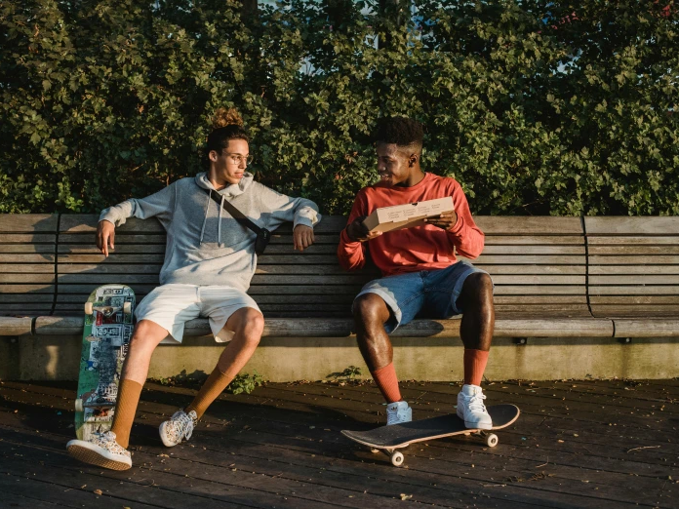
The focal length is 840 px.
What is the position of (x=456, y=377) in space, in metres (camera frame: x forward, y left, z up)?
(5.14, -0.71, -0.76)

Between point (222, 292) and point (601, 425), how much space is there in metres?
2.09

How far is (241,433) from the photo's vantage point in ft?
13.8

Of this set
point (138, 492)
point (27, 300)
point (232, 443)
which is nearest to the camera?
point (138, 492)

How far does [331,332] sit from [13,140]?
2463mm

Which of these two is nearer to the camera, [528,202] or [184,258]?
[184,258]

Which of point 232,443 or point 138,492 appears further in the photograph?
point 232,443

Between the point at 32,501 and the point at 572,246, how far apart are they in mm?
3349

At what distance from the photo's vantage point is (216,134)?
15.4 ft

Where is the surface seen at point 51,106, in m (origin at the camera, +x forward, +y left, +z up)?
(5.26, 1.82, 0.93)

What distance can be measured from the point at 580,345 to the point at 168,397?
8.19 feet

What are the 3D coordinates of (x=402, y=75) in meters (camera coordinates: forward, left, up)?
(5.40, -0.40, 1.15)

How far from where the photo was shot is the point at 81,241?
16.0ft

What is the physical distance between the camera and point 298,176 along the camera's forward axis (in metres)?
5.45

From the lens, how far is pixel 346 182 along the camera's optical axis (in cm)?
534

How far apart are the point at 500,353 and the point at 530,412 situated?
63 cm

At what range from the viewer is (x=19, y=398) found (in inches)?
185

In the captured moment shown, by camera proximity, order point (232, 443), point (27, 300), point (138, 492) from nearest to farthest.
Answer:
1. point (138, 492)
2. point (232, 443)
3. point (27, 300)

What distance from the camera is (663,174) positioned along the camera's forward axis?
5524 mm

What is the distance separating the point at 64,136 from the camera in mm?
5247

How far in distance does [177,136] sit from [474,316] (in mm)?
2297

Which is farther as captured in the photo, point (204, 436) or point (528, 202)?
point (528, 202)

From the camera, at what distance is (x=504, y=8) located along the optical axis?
18.0ft
